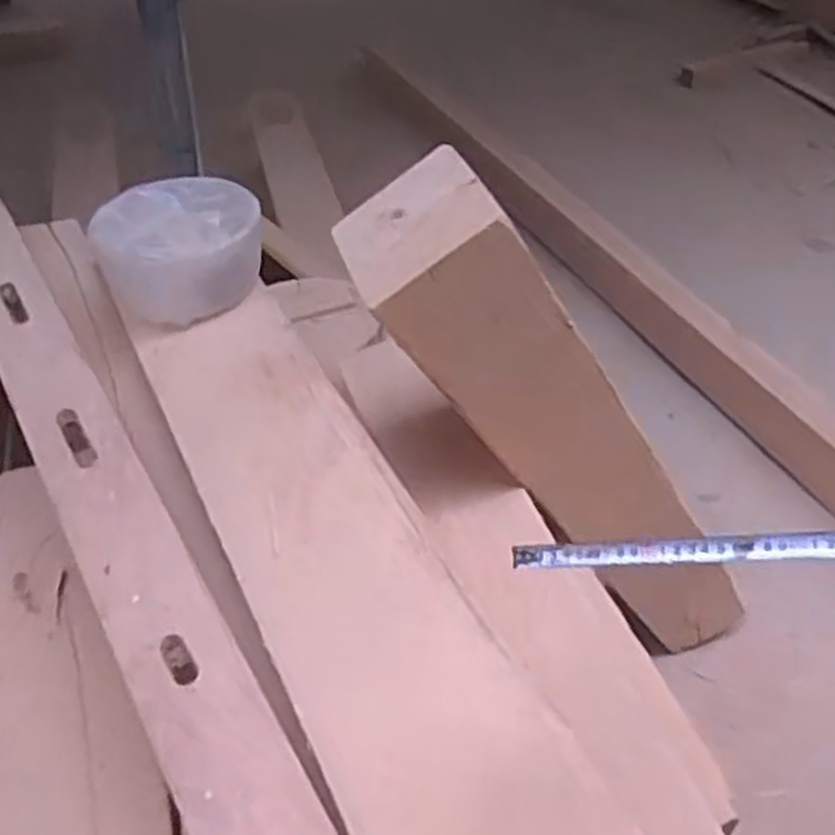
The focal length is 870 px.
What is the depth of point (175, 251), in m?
0.885
